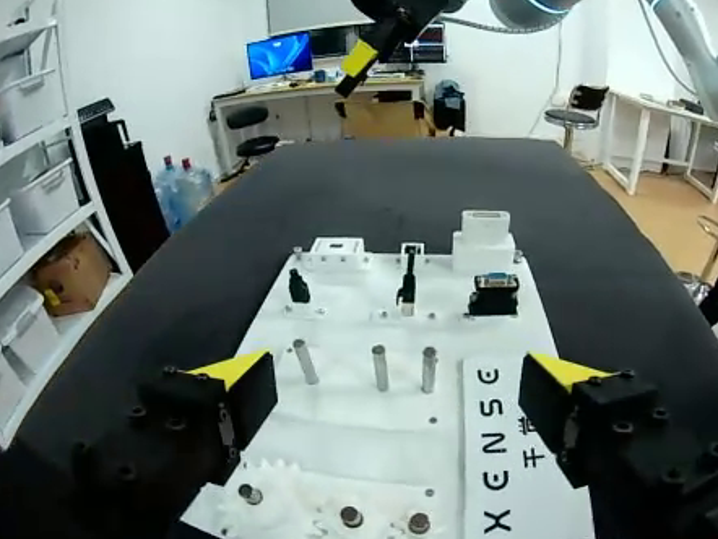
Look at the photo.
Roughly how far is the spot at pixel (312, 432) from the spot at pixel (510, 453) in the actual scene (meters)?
Looks like 0.123 m.
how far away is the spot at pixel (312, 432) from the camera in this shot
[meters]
The camera is 0.203 m from the spot at pixel (312, 432).
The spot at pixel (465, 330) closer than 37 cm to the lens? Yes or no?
Yes
